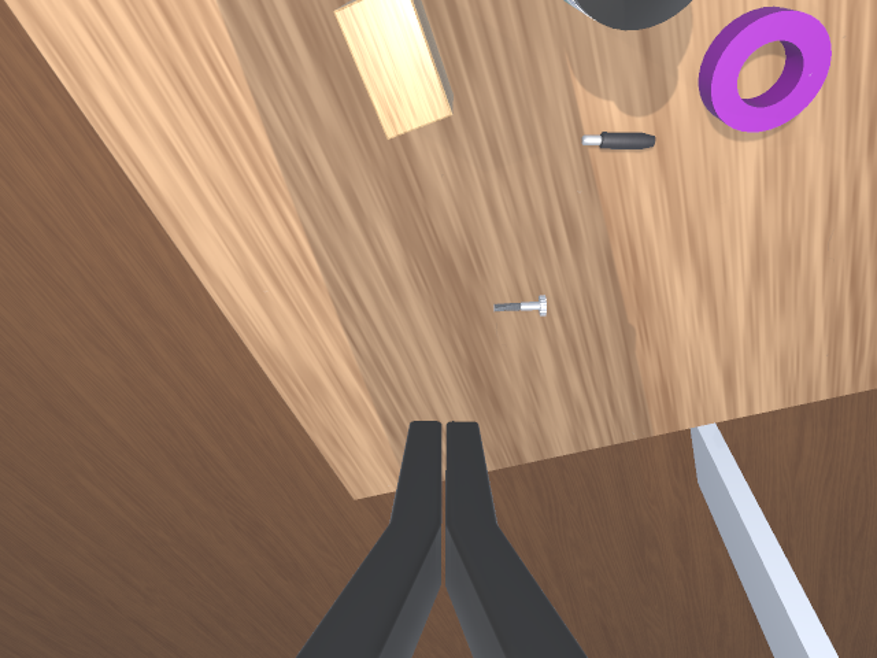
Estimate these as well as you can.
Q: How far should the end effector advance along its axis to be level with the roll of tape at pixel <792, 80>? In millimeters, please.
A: 239
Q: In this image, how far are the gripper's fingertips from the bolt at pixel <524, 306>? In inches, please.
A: 11.0
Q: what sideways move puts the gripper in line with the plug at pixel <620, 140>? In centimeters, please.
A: right 9.9
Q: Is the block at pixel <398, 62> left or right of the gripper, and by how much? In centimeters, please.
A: left 2.3
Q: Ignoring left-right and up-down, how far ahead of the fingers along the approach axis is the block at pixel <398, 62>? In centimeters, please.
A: 21.0
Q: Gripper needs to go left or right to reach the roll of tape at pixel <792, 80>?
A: right
